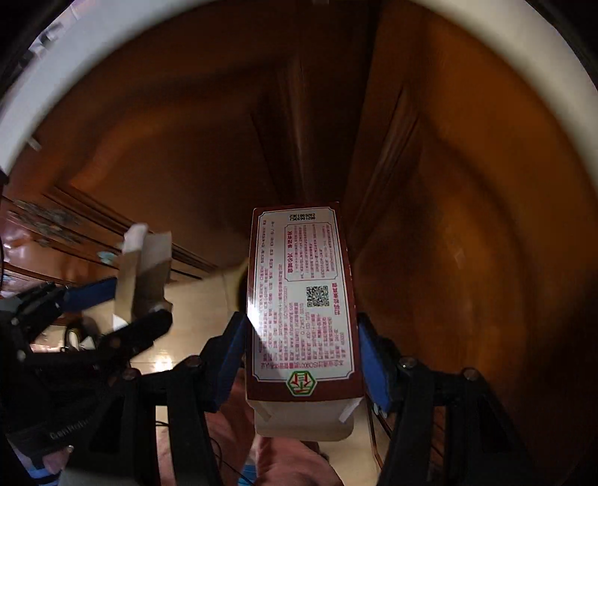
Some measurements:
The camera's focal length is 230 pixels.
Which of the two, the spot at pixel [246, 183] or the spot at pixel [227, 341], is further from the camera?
the spot at pixel [246, 183]

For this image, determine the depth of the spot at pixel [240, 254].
558 millimeters

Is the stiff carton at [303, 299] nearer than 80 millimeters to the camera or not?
no

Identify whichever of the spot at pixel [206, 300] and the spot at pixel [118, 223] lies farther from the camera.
the spot at pixel [206, 300]

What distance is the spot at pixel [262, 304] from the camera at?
111 millimeters

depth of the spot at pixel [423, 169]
119 millimeters

